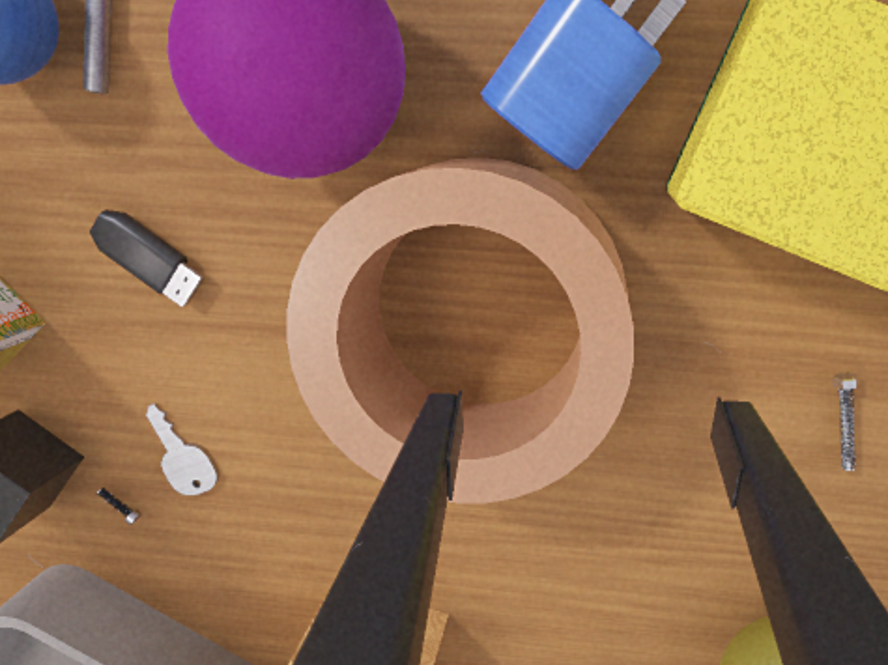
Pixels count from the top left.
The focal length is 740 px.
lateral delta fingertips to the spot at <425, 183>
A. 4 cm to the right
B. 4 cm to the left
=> B.
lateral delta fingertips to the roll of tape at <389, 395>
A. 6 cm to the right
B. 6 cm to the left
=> B.
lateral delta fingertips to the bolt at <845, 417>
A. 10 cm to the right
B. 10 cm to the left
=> A.
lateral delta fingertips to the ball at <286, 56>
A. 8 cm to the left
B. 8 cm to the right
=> A.
